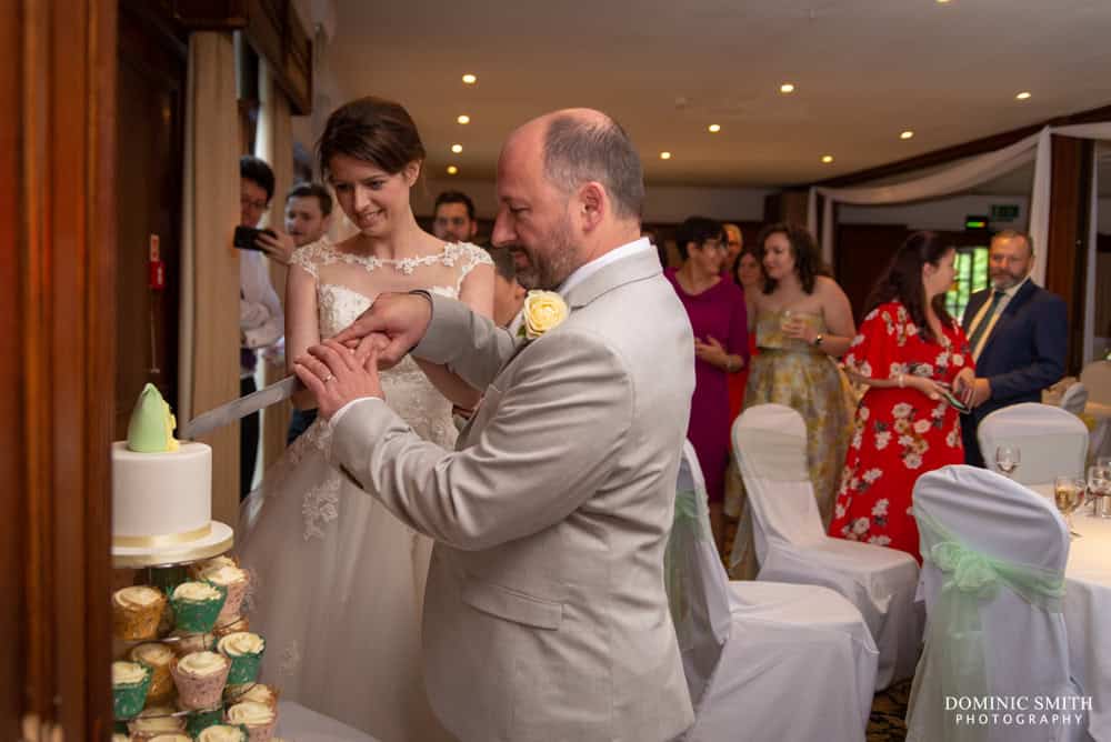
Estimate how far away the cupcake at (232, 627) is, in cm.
136.3
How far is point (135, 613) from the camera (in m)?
1.236
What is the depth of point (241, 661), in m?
1.335
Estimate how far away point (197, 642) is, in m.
1.291
